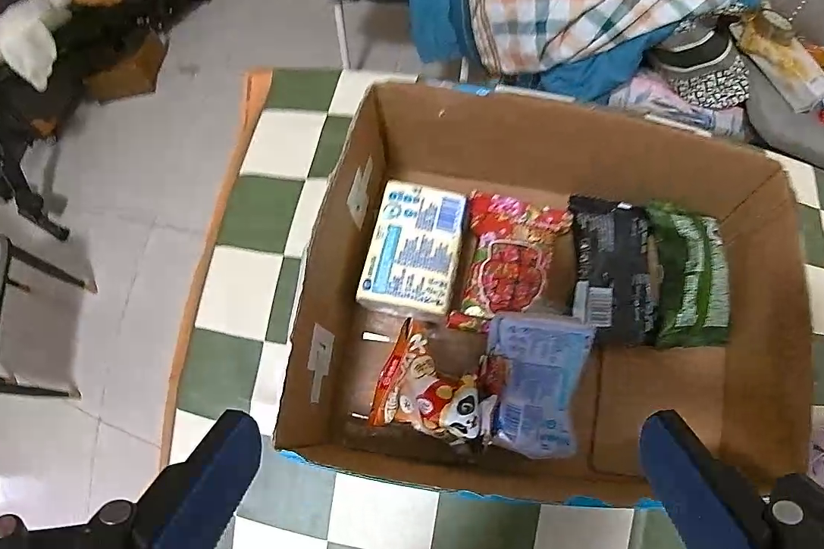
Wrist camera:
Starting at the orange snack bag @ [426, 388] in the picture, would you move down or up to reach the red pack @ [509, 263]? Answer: up
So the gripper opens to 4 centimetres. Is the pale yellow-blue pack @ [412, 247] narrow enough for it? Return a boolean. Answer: False
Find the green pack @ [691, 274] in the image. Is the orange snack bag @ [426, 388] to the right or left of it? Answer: left
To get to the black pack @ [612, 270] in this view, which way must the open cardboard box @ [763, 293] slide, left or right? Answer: left
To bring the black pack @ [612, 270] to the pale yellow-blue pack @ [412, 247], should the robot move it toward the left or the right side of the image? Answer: left
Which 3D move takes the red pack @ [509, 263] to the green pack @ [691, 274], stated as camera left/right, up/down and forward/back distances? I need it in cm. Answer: 14 right; 1 down; 2 back
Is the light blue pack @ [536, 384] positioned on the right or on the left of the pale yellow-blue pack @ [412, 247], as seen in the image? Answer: right
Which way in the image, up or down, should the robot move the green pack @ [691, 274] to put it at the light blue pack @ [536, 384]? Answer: down
